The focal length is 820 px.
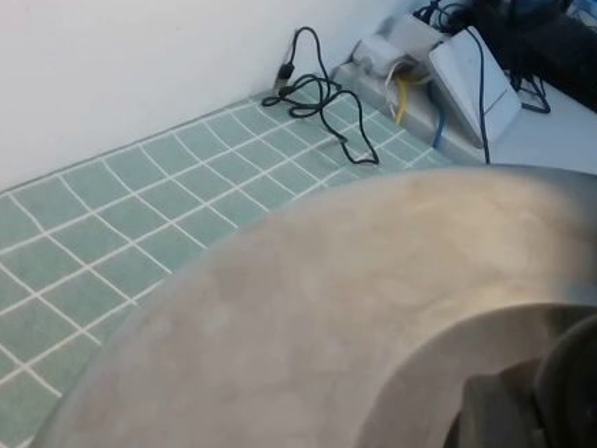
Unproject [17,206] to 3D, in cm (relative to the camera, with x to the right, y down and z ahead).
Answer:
(-18.5, -1.1, 55.2)

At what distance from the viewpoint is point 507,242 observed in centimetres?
22.4

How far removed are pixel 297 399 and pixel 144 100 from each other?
0.47 metres

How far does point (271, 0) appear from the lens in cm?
69.9

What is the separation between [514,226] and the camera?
0.23 metres

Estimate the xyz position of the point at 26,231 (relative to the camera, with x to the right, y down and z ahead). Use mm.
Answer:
(-174, 5, 539)

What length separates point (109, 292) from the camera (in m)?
0.53

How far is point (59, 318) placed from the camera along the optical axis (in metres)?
0.49

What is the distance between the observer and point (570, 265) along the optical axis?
0.716ft

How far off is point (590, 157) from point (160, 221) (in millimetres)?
641

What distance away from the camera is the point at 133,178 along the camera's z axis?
638 millimetres

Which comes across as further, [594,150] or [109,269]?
[594,150]

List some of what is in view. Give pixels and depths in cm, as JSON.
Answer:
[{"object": "white box", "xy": [465, 88], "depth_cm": 93.9}]

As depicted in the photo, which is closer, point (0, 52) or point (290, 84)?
point (0, 52)

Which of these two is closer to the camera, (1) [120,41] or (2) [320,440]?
(2) [320,440]

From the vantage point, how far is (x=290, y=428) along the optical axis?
191 mm

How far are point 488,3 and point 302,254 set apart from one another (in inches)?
41.97

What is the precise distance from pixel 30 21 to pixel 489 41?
773 millimetres
